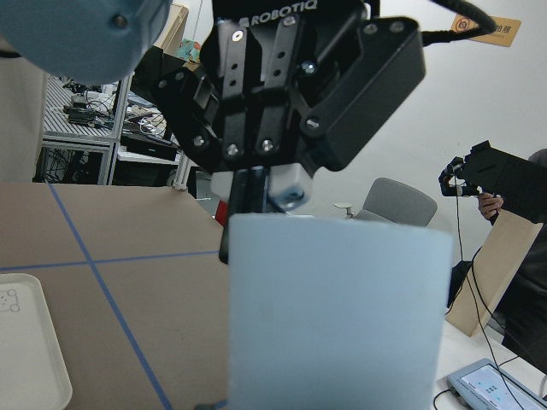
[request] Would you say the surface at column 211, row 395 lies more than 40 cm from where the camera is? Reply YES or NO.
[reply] YES
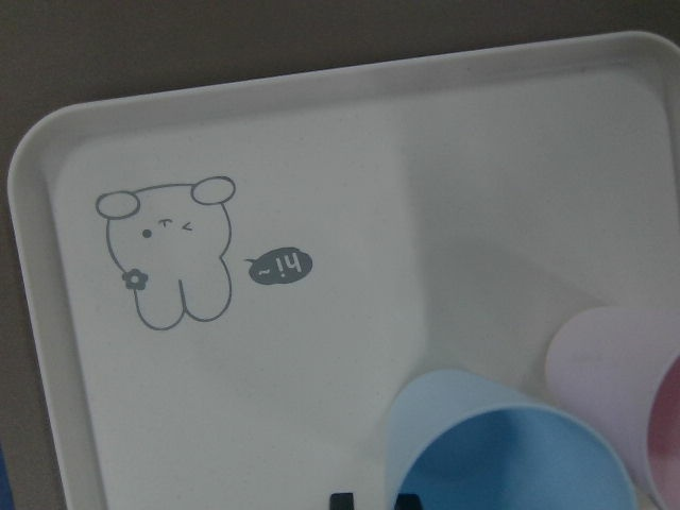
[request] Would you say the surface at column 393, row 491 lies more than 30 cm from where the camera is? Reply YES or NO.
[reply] NO
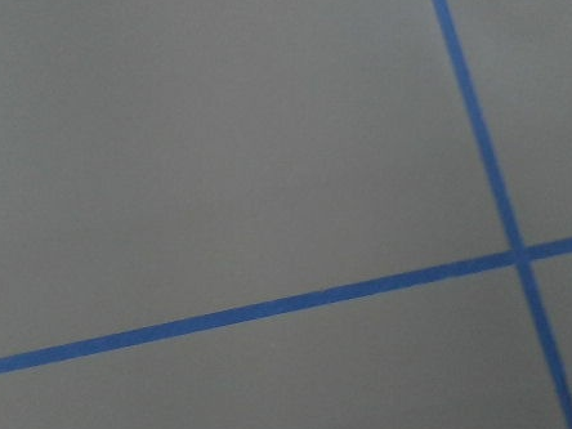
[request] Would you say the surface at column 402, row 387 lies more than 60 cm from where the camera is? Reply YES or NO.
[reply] NO
